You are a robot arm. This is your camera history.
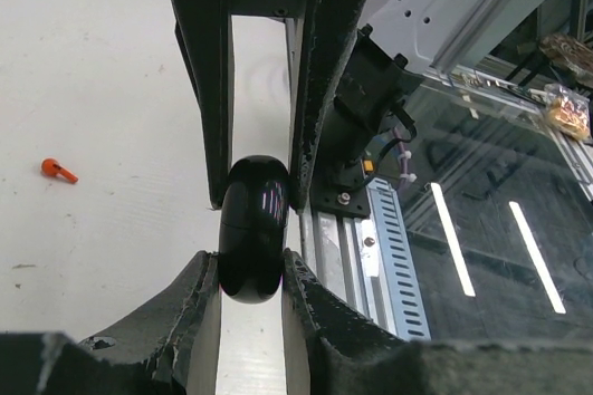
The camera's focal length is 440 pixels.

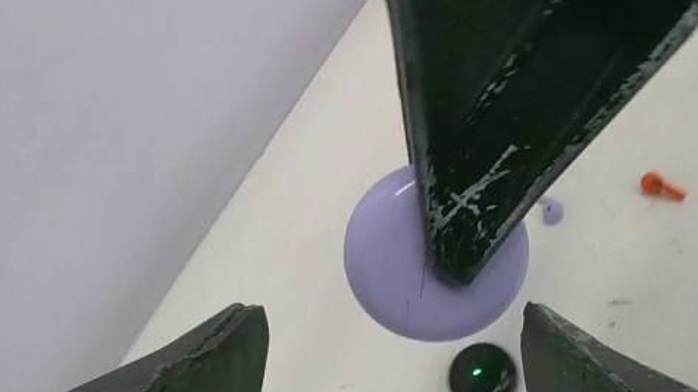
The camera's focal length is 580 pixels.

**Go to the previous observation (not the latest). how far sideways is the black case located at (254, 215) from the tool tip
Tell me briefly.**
Looks like 1 mm to the right.

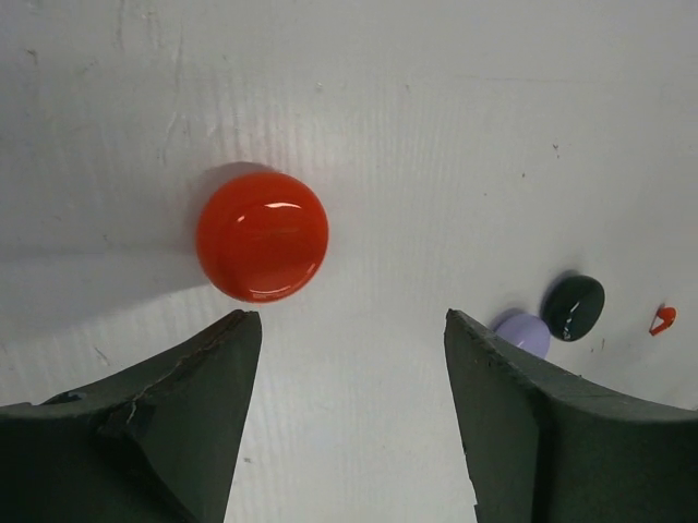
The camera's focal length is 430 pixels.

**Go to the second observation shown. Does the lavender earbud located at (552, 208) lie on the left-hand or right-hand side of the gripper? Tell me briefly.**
I'd say right.

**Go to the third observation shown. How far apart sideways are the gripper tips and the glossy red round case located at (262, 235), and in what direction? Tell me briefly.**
Should be 30 mm to the left.

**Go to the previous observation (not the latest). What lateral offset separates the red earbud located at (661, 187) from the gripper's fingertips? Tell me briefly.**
It's 191 mm to the right.

